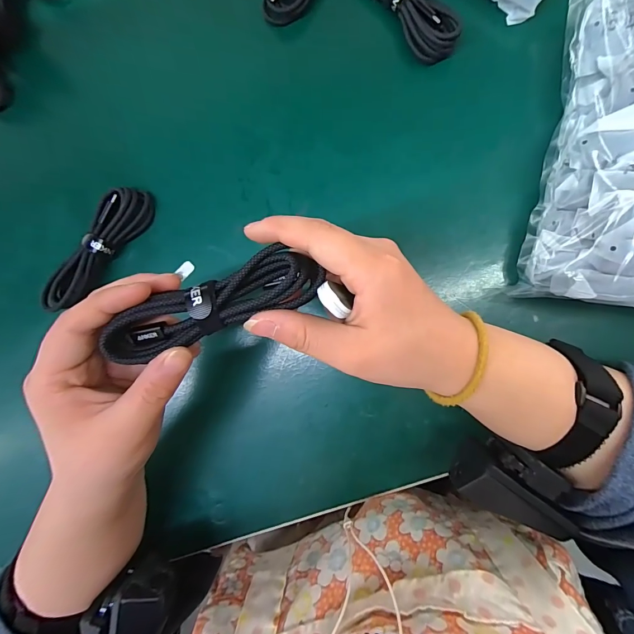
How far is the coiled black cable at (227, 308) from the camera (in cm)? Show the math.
Opposite edges: (103, 356), (319, 265)
Actual size: about 11.7 cm
Apparent size = sqrt((319 - 103)^2 + (356 - 265)^2) = 234 px
Focal length: about 350 px
Depth = focal length * actual size / apparent size = 350 * 11.7 / 234 = 17.5 cm
